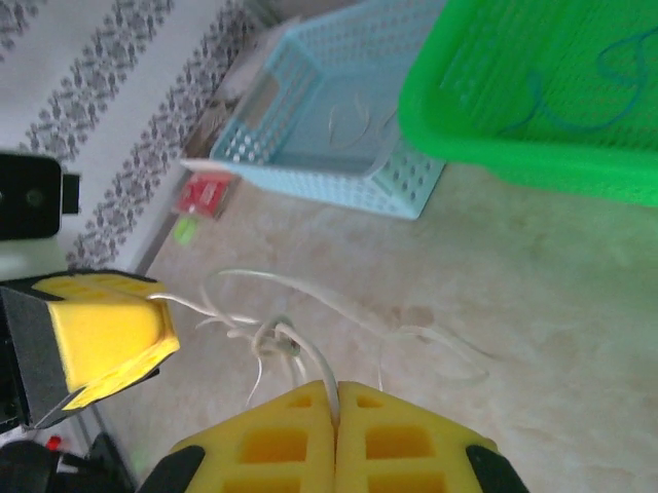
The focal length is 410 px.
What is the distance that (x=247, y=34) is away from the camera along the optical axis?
782 mm

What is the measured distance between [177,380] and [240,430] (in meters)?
0.465

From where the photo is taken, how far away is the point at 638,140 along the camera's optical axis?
26.3 cm

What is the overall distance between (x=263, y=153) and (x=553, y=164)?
408 mm

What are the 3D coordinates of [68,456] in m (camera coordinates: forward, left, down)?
(0.454, 0.296, 0.234)

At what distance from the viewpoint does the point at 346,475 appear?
0.057m

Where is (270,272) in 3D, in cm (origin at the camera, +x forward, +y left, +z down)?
(45.7, 6.6, 2.5)

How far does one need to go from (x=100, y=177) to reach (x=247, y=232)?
0.322 m

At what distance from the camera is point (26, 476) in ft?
1.238

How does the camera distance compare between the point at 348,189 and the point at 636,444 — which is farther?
the point at 348,189

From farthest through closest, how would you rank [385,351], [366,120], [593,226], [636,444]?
[366,120]
[385,351]
[593,226]
[636,444]

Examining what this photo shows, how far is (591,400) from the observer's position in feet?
0.728

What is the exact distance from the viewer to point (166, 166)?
734 millimetres

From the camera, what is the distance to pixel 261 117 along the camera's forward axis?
531 mm

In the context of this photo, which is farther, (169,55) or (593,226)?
(169,55)

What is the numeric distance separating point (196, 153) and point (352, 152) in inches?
12.63

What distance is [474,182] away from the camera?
0.336 meters
